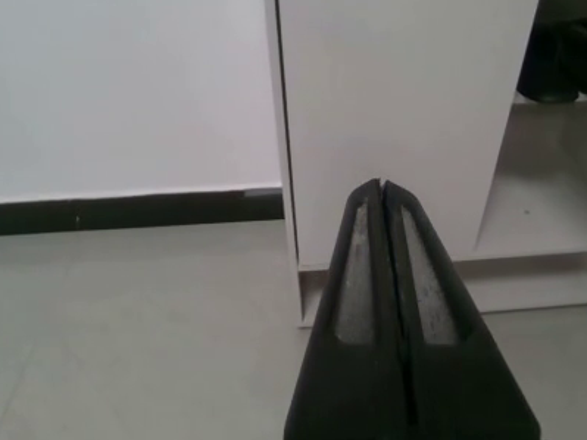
Input: In this picture, how far from the camera is point (520, 183)?
Output: 69.7 cm
Input: At what distance from the camera does point (209, 208) appear?
Output: 83.7 cm
Input: How much distance separates the camera from the floor at (93, 330)?
Output: 72.2 cm
Input: Depth estimate for point (386, 128), please.
Output: 47.2 cm
Input: How far into the scene is point (12, 44), counting from the camera?
Output: 66.4 cm
Input: Report the depth value at point (573, 414).
Output: 57.8 cm
Input: Which is further into the scene, point (430, 137) or point (102, 61)?
Output: Point (102, 61)
